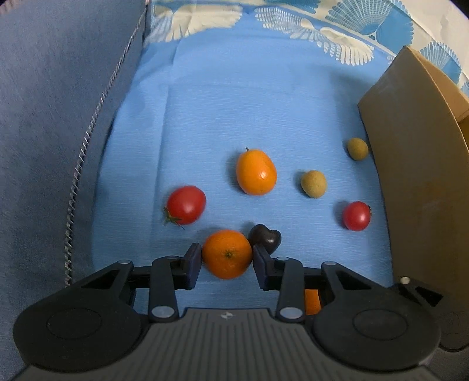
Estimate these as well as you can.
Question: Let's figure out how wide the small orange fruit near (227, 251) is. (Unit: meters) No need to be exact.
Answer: Approx. 0.03 meters

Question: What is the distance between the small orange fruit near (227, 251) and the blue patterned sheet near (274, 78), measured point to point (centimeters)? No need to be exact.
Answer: Approx. 23 centimeters

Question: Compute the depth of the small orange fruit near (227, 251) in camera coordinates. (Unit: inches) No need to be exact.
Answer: Approx. 6 inches

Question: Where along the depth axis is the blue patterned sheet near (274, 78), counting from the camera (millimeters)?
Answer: Approx. 258 millimeters

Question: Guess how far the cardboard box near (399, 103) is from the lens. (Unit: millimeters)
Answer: Approx. 186 millimeters

